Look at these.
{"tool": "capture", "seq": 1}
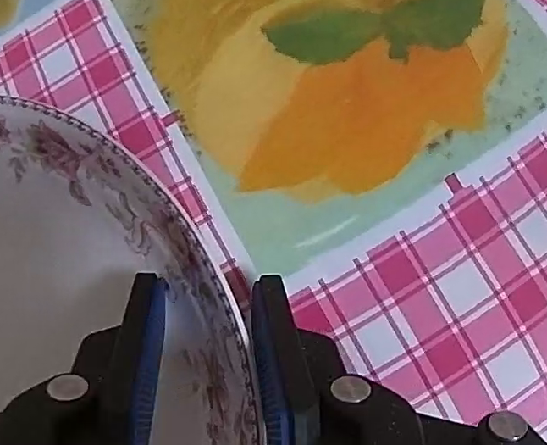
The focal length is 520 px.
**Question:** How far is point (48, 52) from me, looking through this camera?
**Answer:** roughly 6.3 in

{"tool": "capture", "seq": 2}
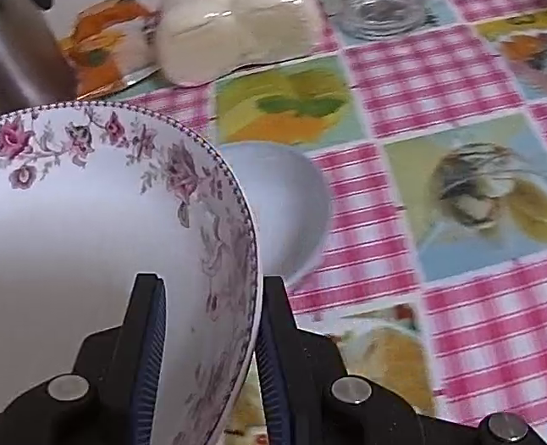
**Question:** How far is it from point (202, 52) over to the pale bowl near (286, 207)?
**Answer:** roughly 7.2 in

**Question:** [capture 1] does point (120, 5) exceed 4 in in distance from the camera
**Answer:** yes

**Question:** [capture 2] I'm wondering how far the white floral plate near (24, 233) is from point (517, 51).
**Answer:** roughly 15.6 in

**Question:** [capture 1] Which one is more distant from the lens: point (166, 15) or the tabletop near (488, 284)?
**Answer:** point (166, 15)

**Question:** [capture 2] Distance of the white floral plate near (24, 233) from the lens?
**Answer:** roughly 7.0 in

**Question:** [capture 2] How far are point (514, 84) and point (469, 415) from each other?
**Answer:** roughly 10.0 in

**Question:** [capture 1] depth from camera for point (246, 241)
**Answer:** roughly 5.5 in

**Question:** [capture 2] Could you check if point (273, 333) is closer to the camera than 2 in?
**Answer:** no

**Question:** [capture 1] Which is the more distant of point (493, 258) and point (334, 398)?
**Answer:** point (493, 258)

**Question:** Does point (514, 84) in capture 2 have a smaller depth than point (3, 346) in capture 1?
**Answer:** no

